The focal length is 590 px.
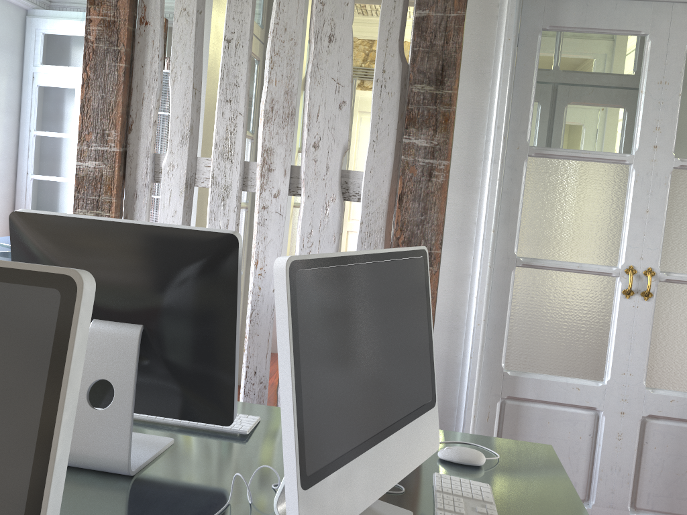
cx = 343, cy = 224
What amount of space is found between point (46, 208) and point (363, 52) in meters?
3.66

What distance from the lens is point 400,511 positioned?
1.09 meters

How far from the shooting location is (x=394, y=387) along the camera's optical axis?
1072mm

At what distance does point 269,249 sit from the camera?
2.32 meters

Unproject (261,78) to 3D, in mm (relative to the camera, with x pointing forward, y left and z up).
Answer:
(3730, 512, 918)

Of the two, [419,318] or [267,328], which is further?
[267,328]

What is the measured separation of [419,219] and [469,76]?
0.55 m

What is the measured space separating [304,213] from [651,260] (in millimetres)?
1281

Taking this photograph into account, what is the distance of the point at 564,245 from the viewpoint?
2.20 m

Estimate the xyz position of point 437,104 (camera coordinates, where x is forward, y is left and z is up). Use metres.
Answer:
(2.17, -0.34, 0.44)

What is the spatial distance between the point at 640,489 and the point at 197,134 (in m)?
2.15

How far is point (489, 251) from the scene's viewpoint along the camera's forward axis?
2153 millimetres

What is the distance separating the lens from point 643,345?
2.16m

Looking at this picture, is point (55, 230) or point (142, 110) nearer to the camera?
point (55, 230)

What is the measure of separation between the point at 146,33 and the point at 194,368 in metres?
1.61

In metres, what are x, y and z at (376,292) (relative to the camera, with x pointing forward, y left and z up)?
(1.04, -0.06, -0.12)

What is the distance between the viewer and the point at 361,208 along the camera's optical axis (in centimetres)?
227

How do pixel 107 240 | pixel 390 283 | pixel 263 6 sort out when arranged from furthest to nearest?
pixel 263 6, pixel 107 240, pixel 390 283

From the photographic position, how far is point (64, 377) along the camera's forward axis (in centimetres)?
56

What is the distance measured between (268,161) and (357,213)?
3495 mm

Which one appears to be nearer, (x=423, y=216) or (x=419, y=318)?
(x=419, y=318)

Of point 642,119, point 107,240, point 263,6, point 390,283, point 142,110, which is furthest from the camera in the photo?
point 263,6

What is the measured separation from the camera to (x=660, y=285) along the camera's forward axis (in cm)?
216
